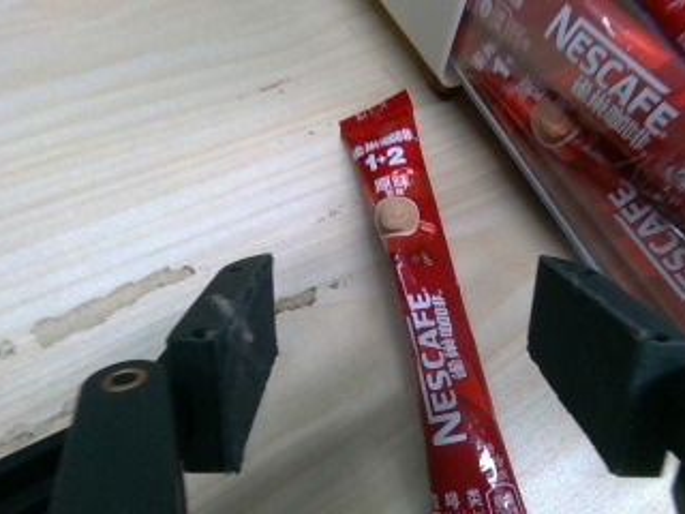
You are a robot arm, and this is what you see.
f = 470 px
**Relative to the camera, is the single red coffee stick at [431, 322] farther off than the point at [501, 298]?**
nope

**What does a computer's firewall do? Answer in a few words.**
Filters network traffic

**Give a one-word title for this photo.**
Coffee

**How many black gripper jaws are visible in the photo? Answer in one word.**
Two

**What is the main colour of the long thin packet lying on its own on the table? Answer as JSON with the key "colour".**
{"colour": "red"}

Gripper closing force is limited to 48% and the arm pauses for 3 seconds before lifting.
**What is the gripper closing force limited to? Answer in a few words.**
48%

